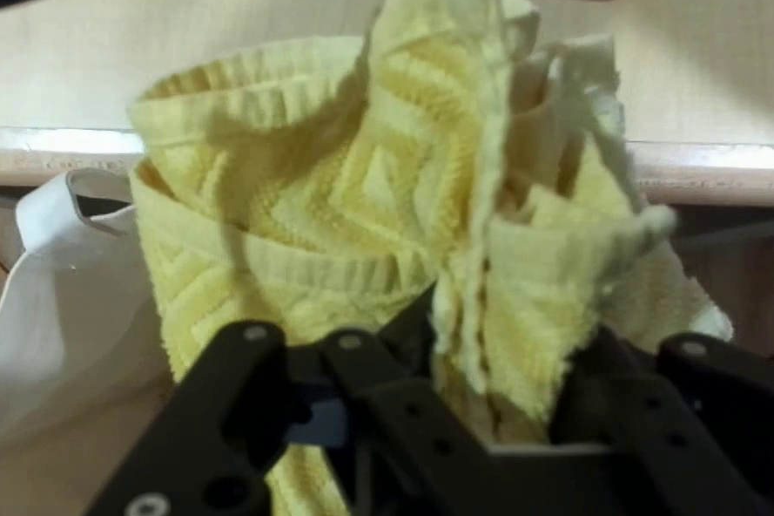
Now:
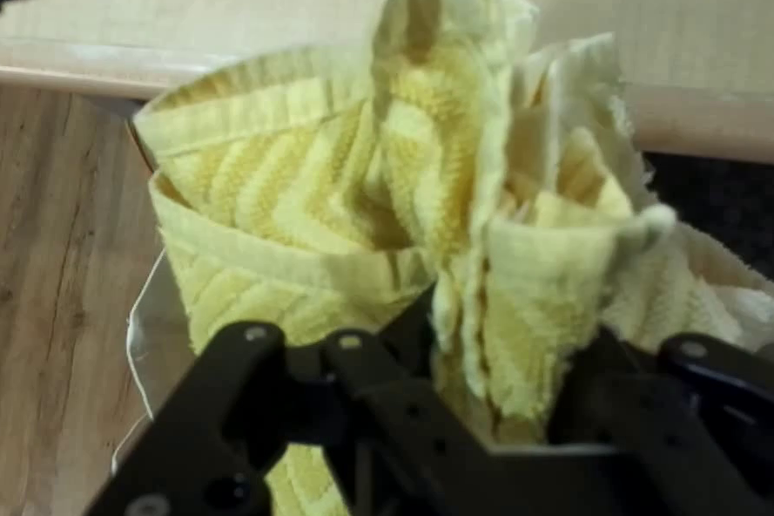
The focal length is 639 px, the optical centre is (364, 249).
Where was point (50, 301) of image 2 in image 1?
out of view
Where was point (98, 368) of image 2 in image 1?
out of view
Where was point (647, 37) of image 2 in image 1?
hidden
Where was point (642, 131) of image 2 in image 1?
hidden
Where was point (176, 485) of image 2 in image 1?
on the gripper
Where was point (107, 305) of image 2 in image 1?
out of view
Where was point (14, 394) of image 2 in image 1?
out of view
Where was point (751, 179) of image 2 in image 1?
hidden
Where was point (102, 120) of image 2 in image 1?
out of view
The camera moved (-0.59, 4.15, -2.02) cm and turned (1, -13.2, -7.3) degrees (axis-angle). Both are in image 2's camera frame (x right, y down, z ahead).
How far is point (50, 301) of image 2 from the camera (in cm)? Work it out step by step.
In image 1: out of view, so can't triangulate
Estimated depth ~ 127.1 cm
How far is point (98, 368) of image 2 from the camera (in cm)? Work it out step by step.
In image 1: out of view, so can't triangulate
Estimated depth ~ 122.6 cm
